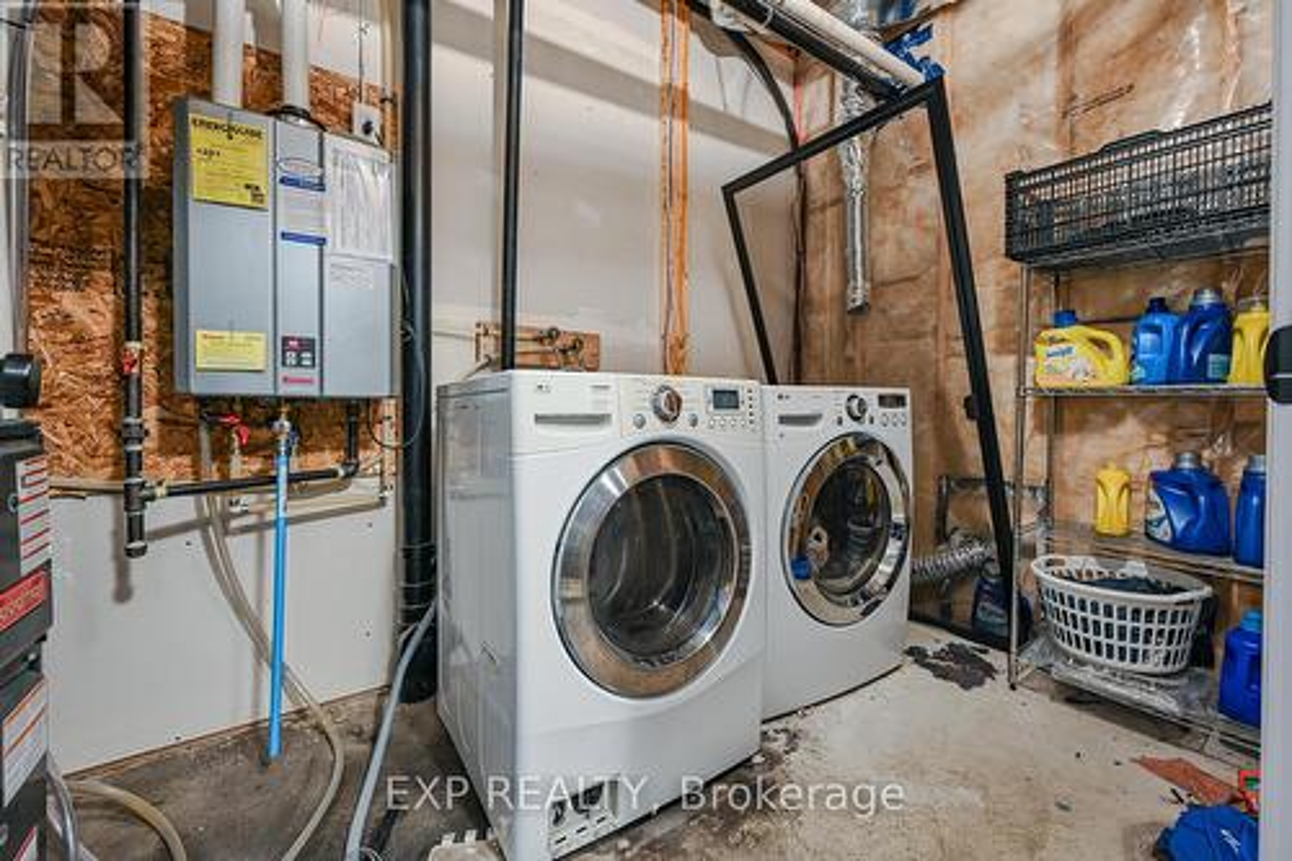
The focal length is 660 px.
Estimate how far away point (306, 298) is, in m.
1.66
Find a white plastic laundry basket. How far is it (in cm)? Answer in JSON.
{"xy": [1120, 614], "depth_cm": 179.7}
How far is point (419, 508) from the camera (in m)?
1.97
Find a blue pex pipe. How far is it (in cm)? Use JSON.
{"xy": [280, 595], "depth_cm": 157.9}
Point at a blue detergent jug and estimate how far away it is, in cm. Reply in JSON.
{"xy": [1244, 670], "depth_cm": 166.1}
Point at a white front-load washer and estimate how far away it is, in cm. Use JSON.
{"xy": [835, 539], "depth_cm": 207.6}
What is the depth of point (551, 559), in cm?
132.2
